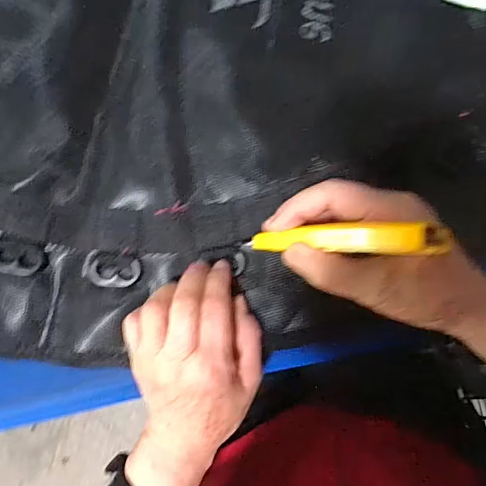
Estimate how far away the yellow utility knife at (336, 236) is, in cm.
26.6
